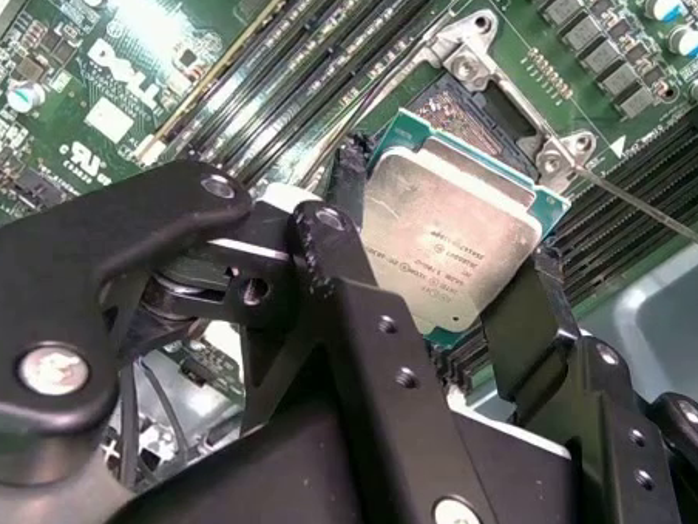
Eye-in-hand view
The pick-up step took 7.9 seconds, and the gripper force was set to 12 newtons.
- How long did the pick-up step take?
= The pick-up step took 7.9 seconds.
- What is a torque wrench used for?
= A torque wrench is used to tighten a bolt or nut to a set torque.
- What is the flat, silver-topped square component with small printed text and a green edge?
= CPU
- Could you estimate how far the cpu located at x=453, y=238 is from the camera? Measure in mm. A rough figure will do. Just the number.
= 141
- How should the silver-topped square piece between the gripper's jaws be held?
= Gently, by its edges
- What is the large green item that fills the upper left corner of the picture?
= Motherboard
